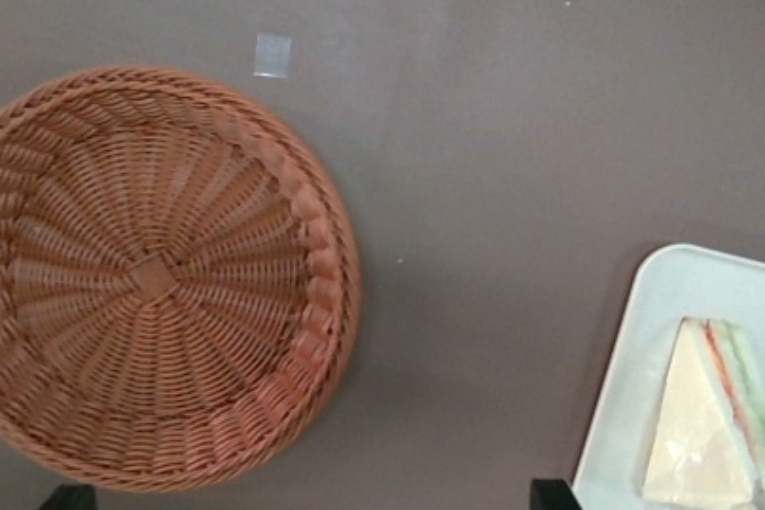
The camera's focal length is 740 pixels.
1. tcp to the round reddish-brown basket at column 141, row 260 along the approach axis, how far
I'd say 0.376 m.
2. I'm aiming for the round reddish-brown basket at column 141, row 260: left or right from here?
Easy: left.
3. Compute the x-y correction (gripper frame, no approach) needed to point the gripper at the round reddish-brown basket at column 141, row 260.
It's 0.149 m left and 0.038 m down.
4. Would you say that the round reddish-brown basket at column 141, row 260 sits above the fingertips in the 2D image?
Yes.
